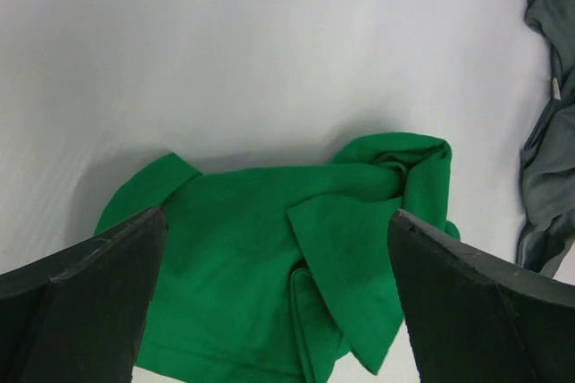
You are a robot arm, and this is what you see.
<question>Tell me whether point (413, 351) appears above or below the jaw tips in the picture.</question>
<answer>below</answer>
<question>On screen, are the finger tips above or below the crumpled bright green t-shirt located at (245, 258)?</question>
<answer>above</answer>
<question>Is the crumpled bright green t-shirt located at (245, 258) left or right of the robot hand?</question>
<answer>left</answer>
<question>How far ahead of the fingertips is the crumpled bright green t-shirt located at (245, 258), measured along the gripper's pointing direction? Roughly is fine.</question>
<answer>3 centimeters</answer>
